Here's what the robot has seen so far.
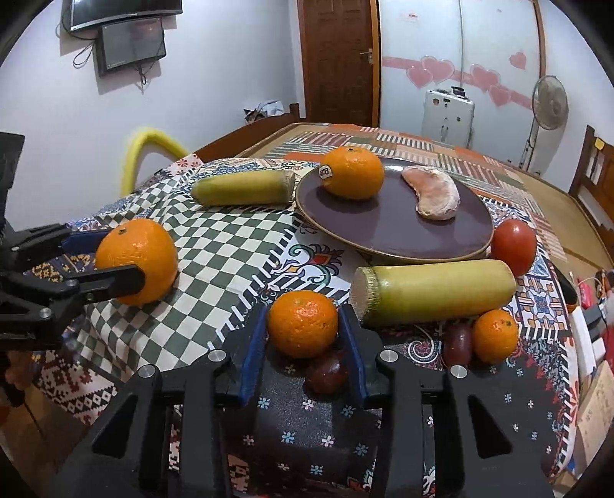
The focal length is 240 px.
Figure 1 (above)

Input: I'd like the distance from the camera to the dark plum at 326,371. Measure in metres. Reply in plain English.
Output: Its depth is about 0.10 m.
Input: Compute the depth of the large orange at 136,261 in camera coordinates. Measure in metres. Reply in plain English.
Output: Around 0.12 m.
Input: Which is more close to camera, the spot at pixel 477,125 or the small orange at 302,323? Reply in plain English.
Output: The small orange at 302,323 is closer.
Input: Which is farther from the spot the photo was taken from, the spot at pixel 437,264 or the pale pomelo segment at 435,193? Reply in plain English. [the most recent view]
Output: The pale pomelo segment at 435,193 is further away.
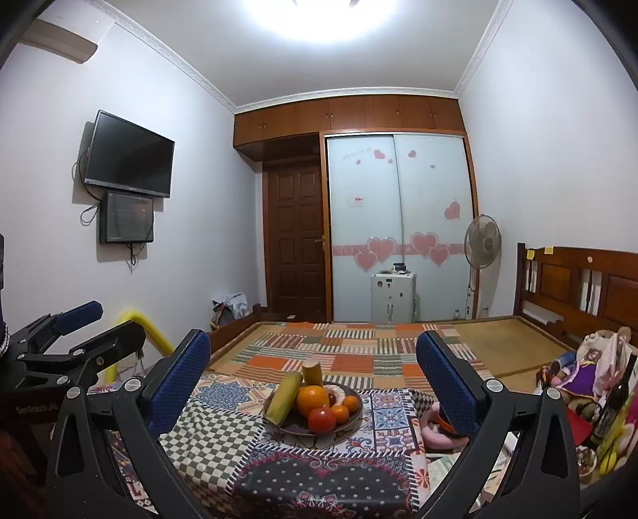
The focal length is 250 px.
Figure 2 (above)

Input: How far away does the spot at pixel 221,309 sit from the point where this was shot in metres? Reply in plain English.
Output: 2.09 m or so.
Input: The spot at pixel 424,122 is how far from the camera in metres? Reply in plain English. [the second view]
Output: About 2.02 m.
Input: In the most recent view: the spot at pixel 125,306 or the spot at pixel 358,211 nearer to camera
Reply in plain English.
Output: The spot at pixel 125,306, it seems.
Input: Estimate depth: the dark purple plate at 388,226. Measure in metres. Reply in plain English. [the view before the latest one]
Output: That's 0.19 m.
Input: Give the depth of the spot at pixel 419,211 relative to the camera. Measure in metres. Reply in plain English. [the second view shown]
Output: The camera is 2.15 m from the spot at pixel 419,211.
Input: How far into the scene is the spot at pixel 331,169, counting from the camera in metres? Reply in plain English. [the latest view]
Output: It's 2.32 m away.
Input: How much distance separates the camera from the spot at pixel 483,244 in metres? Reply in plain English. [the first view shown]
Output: Its depth is about 0.14 m.
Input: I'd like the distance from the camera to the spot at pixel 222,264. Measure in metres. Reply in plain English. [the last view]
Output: Looks like 2.34 m.
